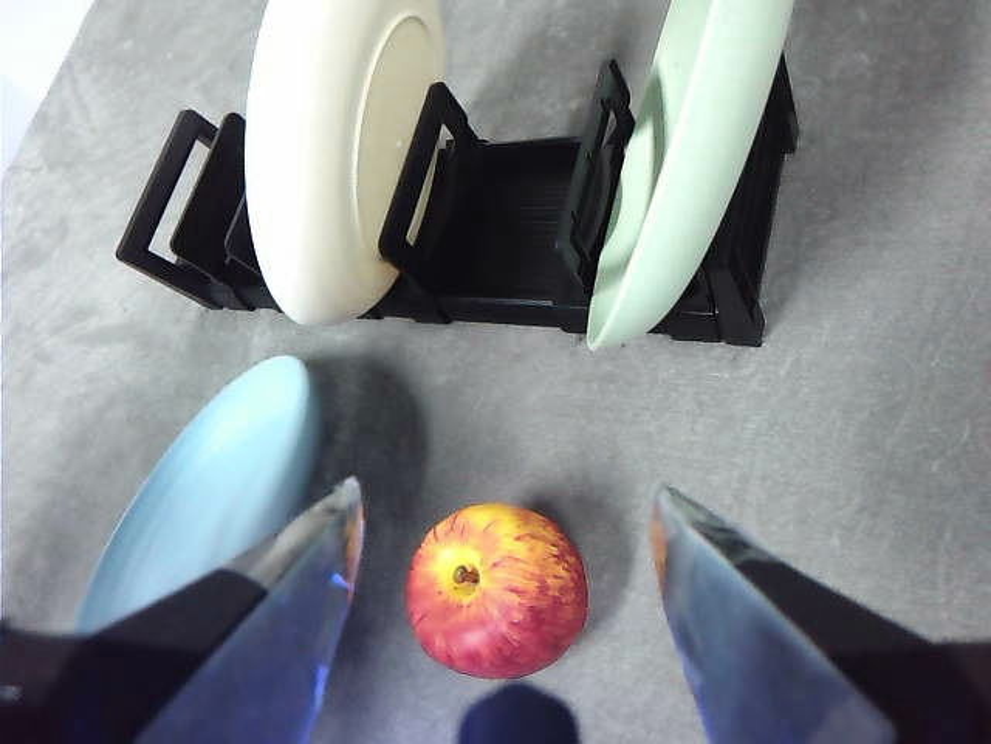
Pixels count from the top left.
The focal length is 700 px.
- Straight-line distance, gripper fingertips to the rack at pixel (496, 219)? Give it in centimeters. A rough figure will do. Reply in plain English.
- The Euclidean distance from the gripper fingertips to the rack at pixel (496, 219) is 31 centimeters.
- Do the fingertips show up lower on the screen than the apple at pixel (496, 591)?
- No.
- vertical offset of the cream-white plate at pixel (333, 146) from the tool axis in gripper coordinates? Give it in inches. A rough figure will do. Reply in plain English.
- The gripper's vertical error to the cream-white plate at pixel (333, 146), expressed in its own frame, is 2 inches up.
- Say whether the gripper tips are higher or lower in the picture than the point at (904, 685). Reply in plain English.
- The gripper tips are higher in the picture.
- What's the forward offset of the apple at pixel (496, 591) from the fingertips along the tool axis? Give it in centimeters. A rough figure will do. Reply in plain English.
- The axial distance from the jaws to the apple at pixel (496, 591) is 10 centimeters.
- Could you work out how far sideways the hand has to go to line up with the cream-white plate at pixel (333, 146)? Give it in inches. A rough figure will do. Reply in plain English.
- The lateral offset of the cream-white plate at pixel (333, 146) from the gripper fingertips is 3 inches left.
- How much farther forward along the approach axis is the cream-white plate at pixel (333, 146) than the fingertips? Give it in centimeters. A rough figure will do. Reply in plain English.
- The gripper's remaining advance to be level with the cream-white plate at pixel (333, 146) is 18 centimeters.
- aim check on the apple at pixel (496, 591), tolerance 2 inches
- no
